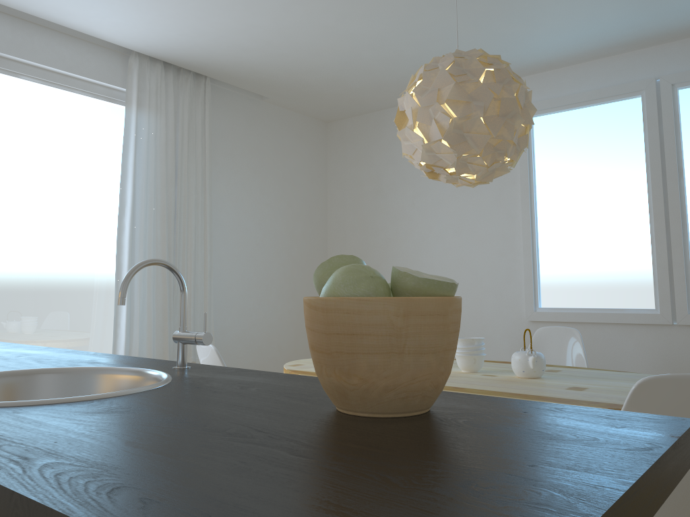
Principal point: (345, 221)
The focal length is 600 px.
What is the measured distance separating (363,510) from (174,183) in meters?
3.94

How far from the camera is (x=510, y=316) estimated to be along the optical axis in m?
4.36

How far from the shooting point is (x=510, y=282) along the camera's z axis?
4.38 metres

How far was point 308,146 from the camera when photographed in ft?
17.7

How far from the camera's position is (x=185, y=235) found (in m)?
4.19

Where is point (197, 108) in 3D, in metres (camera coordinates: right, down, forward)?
(-1.09, -0.83, 4.40)

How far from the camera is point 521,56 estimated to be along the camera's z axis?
4073 millimetres

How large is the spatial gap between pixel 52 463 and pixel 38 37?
367 centimetres

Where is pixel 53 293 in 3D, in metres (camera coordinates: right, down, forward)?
(-1.76, 0.44, 3.61)

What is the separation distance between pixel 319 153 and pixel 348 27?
1991mm

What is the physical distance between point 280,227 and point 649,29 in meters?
3.05

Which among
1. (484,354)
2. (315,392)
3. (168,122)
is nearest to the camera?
(315,392)

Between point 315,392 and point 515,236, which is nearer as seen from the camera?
point 315,392

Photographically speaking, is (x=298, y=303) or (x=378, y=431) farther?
(x=298, y=303)

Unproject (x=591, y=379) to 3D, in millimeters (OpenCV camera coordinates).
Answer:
(1056, 680, 2558)

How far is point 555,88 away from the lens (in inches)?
169

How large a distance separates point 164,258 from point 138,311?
392 millimetres

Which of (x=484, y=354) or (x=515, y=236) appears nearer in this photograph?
(x=484, y=354)

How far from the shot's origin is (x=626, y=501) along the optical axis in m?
0.44

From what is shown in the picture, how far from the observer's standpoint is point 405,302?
678 millimetres

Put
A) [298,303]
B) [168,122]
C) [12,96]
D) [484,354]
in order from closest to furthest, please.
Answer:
[484,354] → [12,96] → [168,122] → [298,303]

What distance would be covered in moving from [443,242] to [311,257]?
1.23 metres

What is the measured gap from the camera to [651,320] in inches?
147
